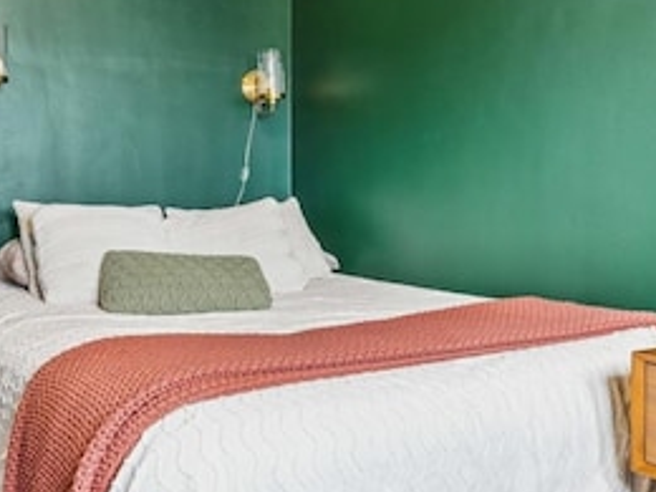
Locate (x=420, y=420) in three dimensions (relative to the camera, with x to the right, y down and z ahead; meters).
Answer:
(0.15, 0.30, 1.43)

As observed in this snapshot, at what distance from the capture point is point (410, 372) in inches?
61.4

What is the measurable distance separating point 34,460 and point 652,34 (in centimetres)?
193

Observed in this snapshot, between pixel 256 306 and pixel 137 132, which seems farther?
pixel 137 132

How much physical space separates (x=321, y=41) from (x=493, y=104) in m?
1.06

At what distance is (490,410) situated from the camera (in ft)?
5.01

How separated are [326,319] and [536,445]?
76 cm

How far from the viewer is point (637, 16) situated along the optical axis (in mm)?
2354

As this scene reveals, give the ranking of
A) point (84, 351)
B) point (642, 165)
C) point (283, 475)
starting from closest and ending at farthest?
point (283, 475) → point (84, 351) → point (642, 165)

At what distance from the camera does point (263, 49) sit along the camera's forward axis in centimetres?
367

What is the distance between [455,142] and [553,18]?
546 mm

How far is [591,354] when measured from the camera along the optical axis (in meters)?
1.78

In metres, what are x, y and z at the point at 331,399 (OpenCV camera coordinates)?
(0.00, 0.26, 1.39)

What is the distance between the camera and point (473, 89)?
9.36ft

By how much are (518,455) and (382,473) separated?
0.33 meters

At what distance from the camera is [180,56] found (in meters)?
3.43

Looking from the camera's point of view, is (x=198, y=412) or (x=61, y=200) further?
(x=61, y=200)

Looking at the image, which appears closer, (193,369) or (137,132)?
(193,369)

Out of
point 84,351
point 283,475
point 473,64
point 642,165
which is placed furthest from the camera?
point 473,64

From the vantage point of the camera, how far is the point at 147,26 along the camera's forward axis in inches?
132

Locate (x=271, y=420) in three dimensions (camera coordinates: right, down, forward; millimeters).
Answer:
(-93, 275, 1292)

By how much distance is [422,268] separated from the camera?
3104 millimetres

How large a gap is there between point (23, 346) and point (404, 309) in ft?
3.52
